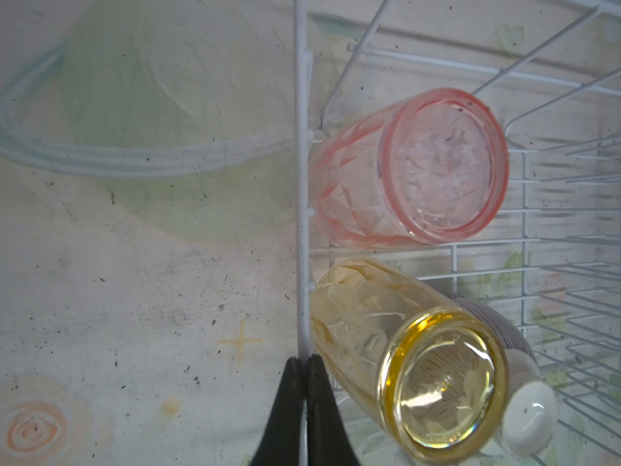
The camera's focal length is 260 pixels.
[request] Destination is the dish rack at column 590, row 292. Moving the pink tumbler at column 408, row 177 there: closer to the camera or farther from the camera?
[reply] farther
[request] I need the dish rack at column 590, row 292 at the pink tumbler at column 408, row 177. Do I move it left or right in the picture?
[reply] left
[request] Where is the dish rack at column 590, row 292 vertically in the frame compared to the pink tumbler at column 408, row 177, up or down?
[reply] down
